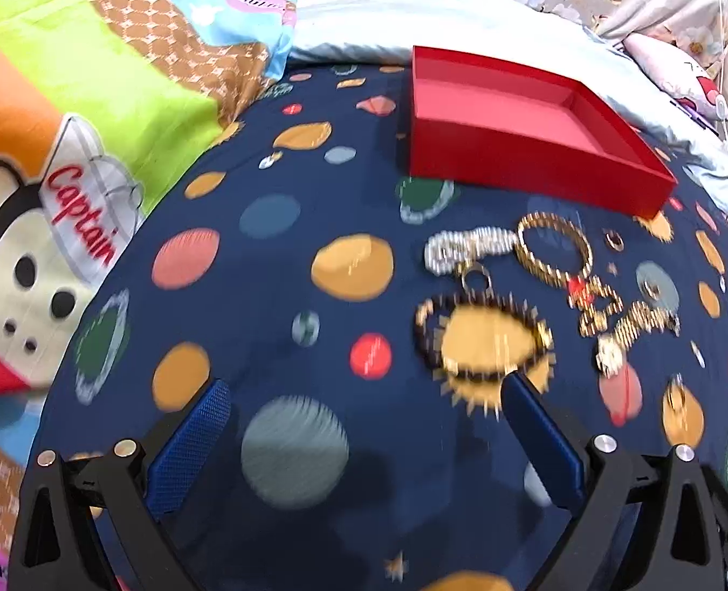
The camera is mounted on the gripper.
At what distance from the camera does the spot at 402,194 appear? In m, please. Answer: 0.220
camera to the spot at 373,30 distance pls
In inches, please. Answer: 15.5
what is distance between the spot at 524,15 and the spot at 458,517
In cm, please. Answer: 124.3
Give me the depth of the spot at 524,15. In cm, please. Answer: 68.6
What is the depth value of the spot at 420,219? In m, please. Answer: 0.206
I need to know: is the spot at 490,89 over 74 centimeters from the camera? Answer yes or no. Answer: no
